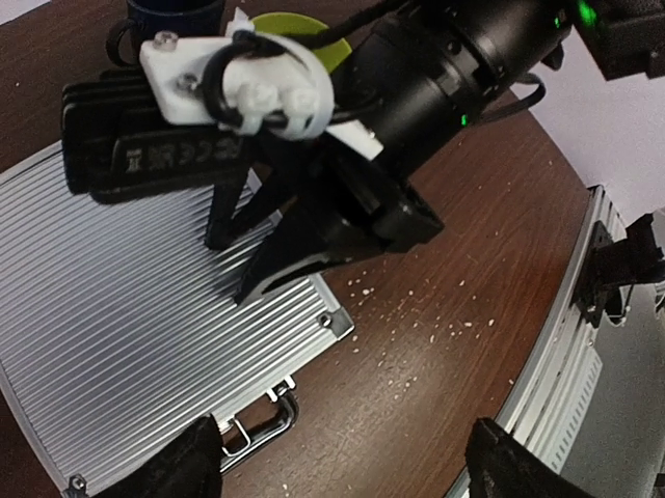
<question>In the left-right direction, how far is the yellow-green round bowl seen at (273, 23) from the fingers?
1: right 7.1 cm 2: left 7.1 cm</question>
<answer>2</answer>
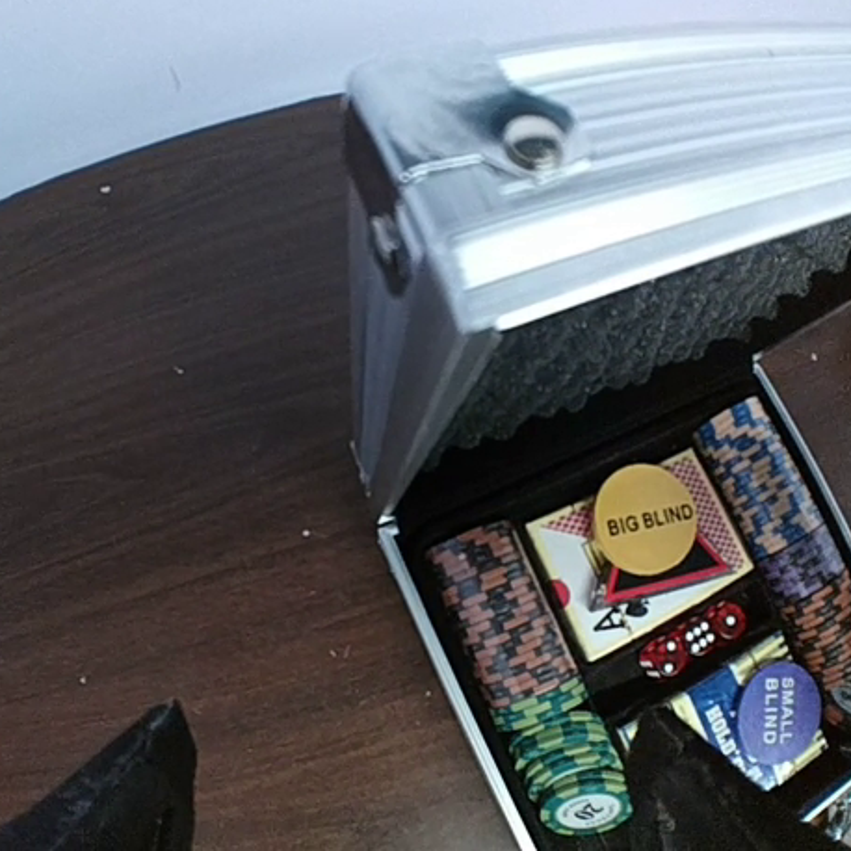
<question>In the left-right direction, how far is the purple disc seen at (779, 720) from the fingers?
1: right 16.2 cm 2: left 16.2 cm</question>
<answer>1</answer>
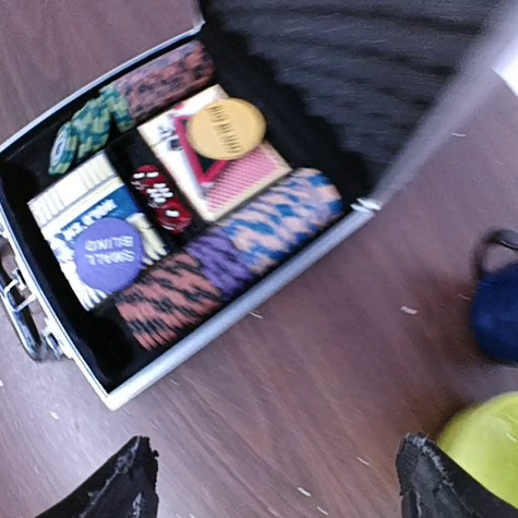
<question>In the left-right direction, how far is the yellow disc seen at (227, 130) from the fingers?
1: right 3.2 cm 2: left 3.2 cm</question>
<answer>2</answer>
